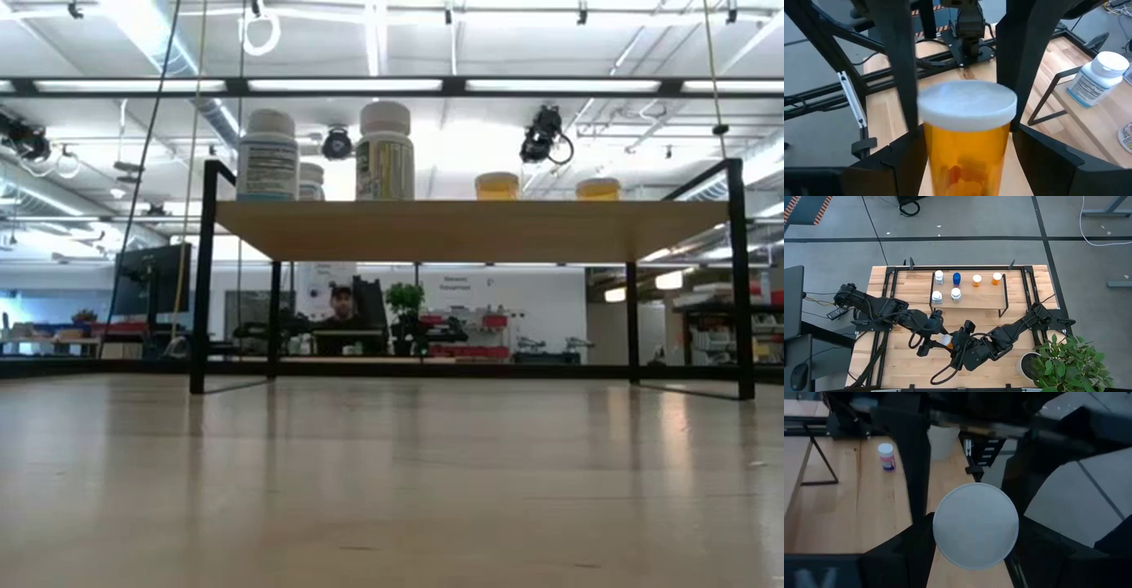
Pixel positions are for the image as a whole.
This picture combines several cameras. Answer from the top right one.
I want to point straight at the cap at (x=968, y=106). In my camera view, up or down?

Up

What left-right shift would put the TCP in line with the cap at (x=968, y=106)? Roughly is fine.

Left: 6 mm

